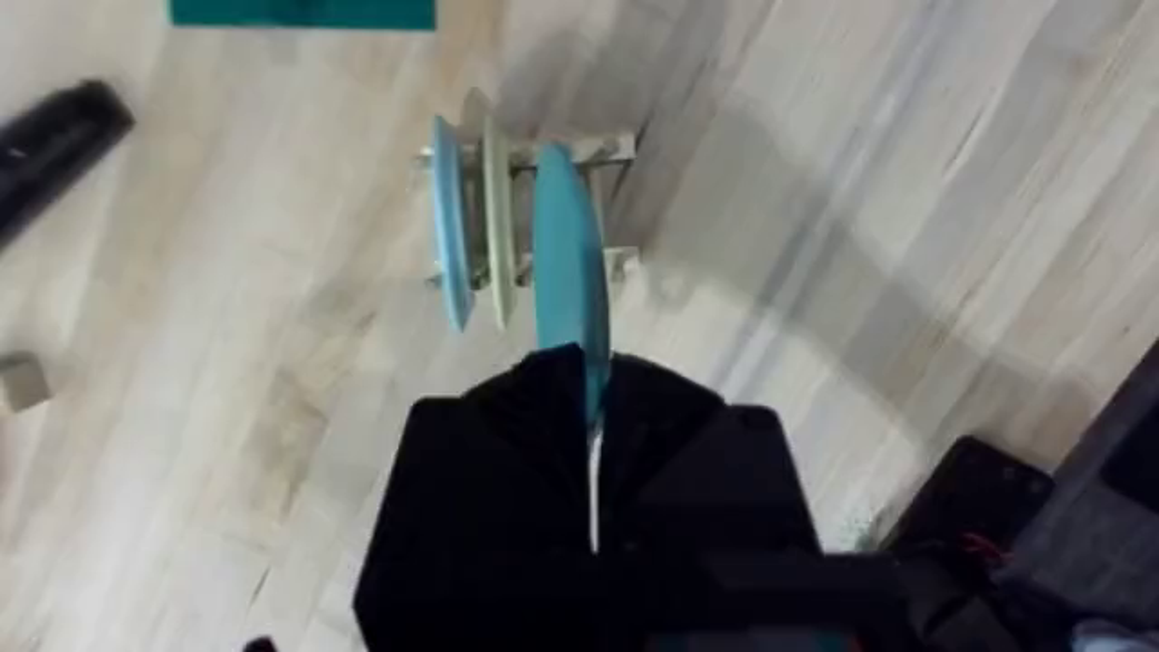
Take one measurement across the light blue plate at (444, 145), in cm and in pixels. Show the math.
Physical size ≈ 10.3 cm
Opposite edges: (439, 116), (461, 330)
Apparent size = √((461 − 439)² + (330 − 116)²) = 215 px
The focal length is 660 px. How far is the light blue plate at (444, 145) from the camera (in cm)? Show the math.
Depth = focal length × physical size ÷ apparent size = 660 × 10.3 ÷ 215 = 31.6 cm
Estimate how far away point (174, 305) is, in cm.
43.9
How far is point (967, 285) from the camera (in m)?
0.410
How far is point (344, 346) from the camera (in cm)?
44.1
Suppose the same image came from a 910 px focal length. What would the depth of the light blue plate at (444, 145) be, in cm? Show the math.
Depth = focal length × physical size ÷ apparent size = 910 × 10.3 ÷ 215 = 43.6 cm
